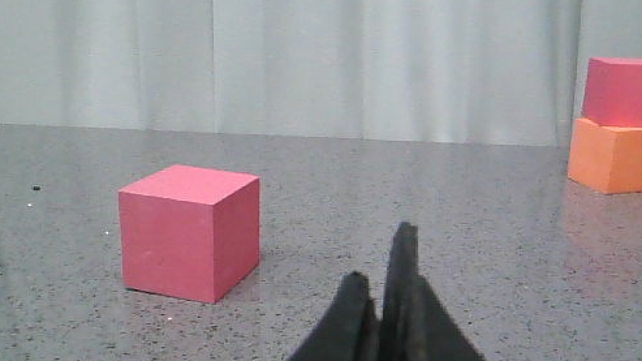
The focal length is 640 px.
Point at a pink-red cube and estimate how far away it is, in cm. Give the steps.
Pixel: (189, 219)
Edges: (121, 233), (258, 233)
Size in pixels = 258 - 121 = 137 px
Actual size ~ 8.0 cm
Depth = focal length * actual size / size in pixels = 640 * 8.0 / 137 = 37.4 cm
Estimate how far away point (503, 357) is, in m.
0.33
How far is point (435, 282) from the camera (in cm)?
42.1
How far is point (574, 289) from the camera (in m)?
0.41
